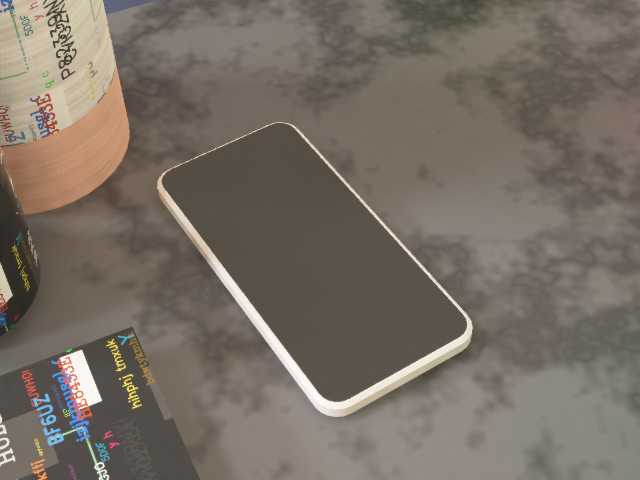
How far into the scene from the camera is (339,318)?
0.42m

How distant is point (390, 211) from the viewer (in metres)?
0.46

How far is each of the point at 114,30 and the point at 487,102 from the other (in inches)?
7.36

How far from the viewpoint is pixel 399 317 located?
417 millimetres

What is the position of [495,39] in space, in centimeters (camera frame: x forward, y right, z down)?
(53.5, 8.5, -9.7)

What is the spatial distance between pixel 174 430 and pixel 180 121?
17.4 cm

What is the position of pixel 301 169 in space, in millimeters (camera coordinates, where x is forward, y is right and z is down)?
(469, -8, -30)

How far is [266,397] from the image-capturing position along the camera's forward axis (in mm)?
405

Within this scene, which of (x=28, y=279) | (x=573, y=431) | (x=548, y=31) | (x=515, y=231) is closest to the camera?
(x=573, y=431)

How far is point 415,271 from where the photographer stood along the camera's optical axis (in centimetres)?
43.1

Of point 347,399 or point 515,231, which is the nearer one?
point 347,399

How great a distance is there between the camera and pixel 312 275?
0.43 metres

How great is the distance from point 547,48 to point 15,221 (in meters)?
0.27

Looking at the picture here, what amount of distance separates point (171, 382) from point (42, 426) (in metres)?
0.05

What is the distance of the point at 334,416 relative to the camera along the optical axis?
0.40 m

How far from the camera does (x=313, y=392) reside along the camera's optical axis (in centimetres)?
39.7

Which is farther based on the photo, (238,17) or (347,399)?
(238,17)
